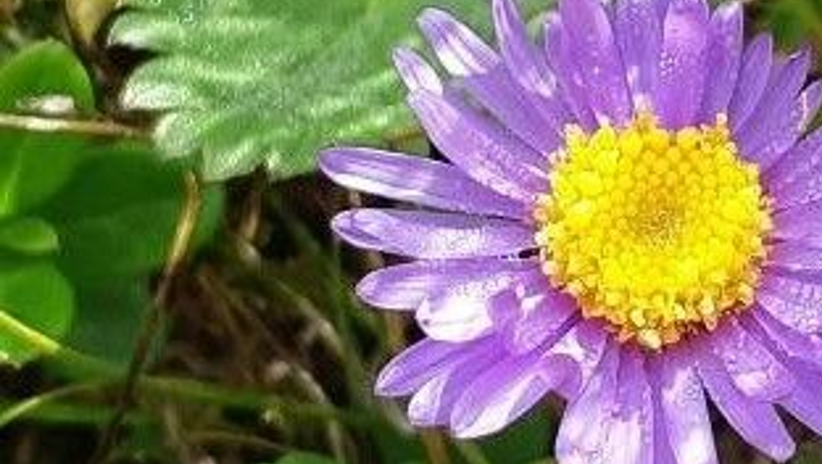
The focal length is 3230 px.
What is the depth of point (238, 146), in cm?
20.3
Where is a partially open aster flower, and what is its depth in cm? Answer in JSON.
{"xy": [638, 243], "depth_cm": 19.5}
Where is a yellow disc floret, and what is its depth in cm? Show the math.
Pixel: (654, 228)
Opposite edges: (551, 183), (757, 272)
Span in the image = √((757 - 551)² + (272 - 183)²) = 224 px
Physical span ≈ 1.4 cm
Depth = focal length × physical span / span in the image = 3230 × 1.4 / 224 = 20.2 cm
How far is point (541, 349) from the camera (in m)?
0.191
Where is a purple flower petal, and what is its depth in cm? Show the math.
Pixel: (414, 180)
Opposite edges: (320, 156), (525, 209)
Span in the image = √((525 - 320)² + (209 - 156)²) = 212 px
Physical span ≈ 1.3 cm
Depth = focal length × physical span / span in the image = 3230 × 1.3 / 212 = 19.8 cm
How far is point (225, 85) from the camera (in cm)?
20.6
